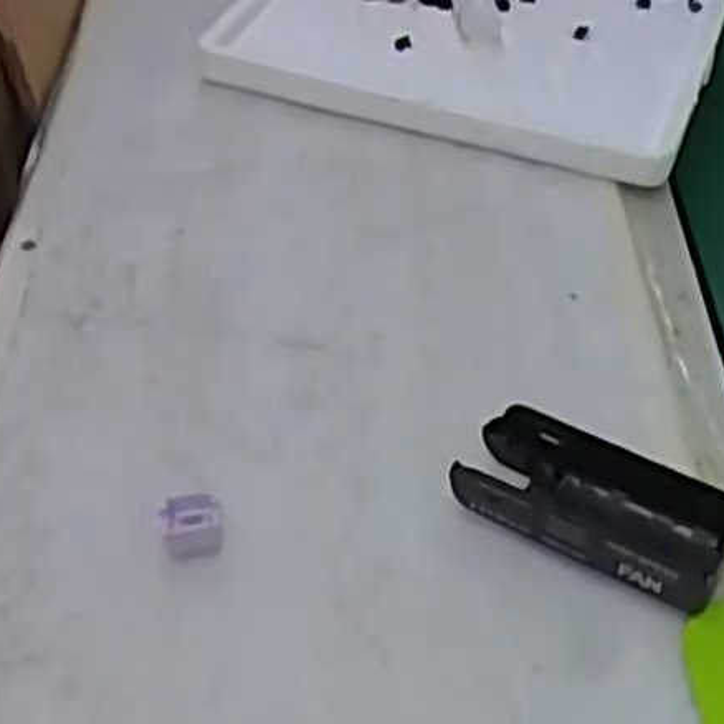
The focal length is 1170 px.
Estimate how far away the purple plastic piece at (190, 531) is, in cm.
44.1
